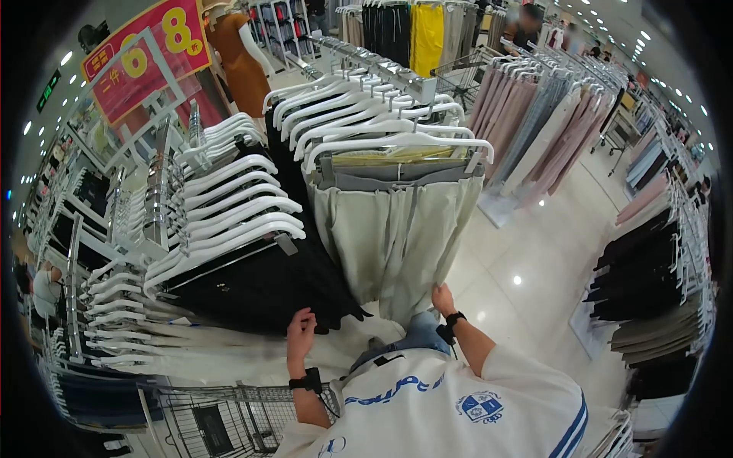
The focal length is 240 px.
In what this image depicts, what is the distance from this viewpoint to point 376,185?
1.449 feet

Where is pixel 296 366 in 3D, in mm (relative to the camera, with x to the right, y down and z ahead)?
(-163, 314, 449)

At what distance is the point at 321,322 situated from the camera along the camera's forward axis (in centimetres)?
92.5

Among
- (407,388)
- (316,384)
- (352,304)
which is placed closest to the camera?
(407,388)

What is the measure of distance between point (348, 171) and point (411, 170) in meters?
0.117

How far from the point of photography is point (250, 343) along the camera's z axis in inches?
23.79

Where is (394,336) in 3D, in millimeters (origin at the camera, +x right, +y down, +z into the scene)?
(175, 731, 1462)

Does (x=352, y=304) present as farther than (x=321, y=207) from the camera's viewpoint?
Yes

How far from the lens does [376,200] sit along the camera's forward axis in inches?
19.22

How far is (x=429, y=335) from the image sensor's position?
0.700 meters

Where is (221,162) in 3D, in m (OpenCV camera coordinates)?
(-0.357, -0.159, 0.477)

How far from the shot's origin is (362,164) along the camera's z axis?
41.4 cm

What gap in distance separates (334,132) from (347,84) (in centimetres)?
16.4

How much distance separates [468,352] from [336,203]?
455 mm

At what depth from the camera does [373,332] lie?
1.425 meters

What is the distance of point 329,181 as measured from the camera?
419 mm

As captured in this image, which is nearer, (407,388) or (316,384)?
(407,388)

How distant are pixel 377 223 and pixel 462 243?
1246mm

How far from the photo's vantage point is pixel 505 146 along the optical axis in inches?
50.24

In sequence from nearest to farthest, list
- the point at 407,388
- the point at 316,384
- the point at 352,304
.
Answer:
the point at 407,388
the point at 316,384
the point at 352,304

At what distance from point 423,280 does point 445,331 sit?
0.612 feet

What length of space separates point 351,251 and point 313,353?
2.963ft
